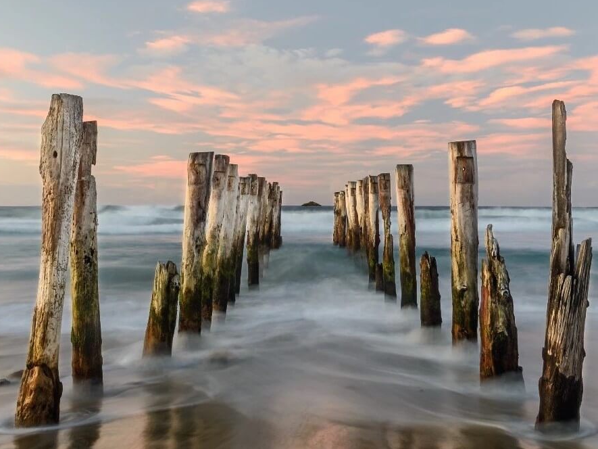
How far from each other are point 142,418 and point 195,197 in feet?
12.3

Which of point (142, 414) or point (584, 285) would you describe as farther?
point (142, 414)

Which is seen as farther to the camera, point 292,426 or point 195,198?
point 195,198

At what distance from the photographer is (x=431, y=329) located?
9869 mm

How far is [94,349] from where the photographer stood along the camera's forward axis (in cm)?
680

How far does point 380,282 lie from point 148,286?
5.50 metres

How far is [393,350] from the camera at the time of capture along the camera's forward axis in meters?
9.08

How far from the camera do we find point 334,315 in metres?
12.6

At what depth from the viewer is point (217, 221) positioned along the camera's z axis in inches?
488

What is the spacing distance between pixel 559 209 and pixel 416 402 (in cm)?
224

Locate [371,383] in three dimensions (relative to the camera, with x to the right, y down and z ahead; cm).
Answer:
(72, 157, 712)

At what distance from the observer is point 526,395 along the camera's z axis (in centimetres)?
626

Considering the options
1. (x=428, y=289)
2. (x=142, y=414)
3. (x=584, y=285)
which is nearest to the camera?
(x=584, y=285)

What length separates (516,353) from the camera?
6533 mm

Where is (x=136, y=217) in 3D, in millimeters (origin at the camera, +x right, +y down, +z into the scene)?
(-11272, -447, 52077)

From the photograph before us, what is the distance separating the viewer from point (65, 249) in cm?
550

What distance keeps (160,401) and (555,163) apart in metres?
3.92

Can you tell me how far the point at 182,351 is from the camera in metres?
9.13

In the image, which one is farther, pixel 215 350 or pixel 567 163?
pixel 215 350

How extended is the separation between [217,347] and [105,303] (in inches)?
221

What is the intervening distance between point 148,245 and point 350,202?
1000cm

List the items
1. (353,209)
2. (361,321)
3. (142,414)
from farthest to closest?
(353,209) > (361,321) > (142,414)

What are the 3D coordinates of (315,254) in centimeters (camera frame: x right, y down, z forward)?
(63, 109, 2613)
